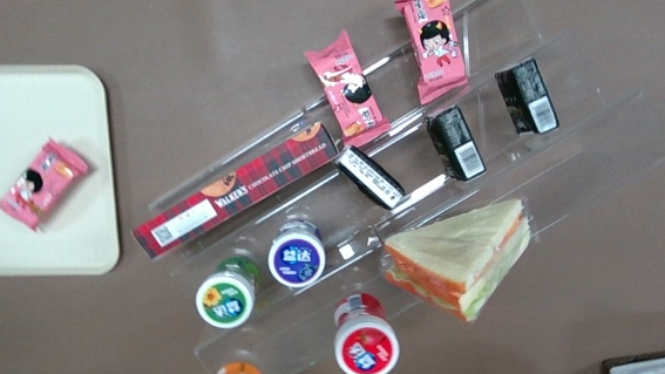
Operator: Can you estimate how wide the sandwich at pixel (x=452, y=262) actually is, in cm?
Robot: Best guess: 12.4 centimetres.
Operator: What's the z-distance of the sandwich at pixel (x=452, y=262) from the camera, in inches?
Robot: Depth: 14.6 inches.
